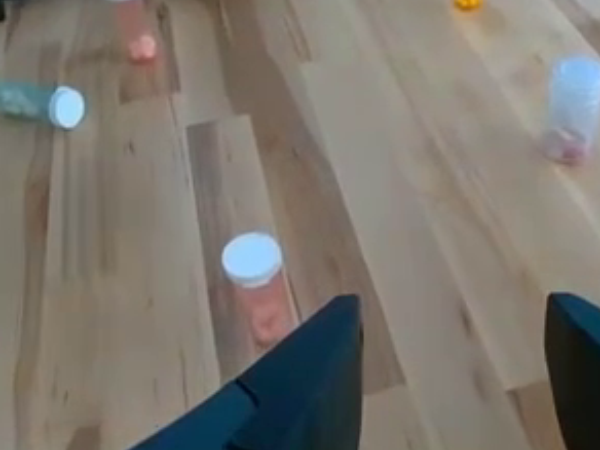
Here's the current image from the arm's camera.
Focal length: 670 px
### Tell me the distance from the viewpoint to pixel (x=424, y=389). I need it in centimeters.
31.9 cm from the camera.

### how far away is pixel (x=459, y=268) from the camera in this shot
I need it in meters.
Looks like 0.362 m.

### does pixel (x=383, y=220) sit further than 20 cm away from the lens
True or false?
True.

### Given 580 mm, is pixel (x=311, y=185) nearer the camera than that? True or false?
True.

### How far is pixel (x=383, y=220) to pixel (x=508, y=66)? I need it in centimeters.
Around 17.6 cm.

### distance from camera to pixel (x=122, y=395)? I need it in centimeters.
The depth is 34.0 cm.

